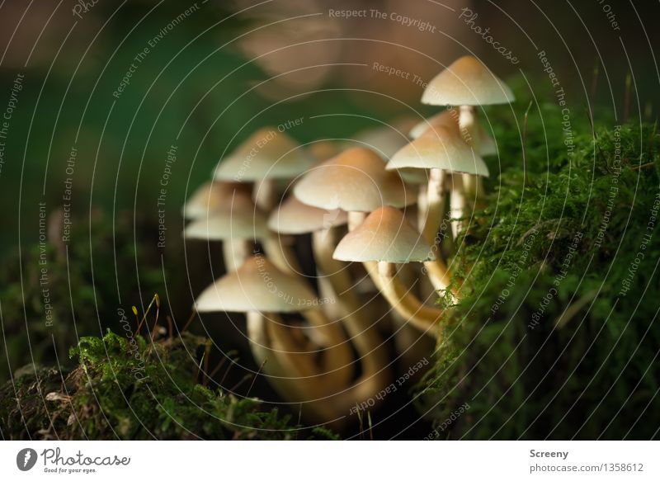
<question>the mushroom at (356, 198) broader than 2cm
Yes or no?</question>
<answer>Yes.</answer>
<question>What distance separates the mushroom cap at (256, 290) from the mushroom at (356, 198)? Tell me briefly.</question>
<answer>I get 4.0cm.</answer>
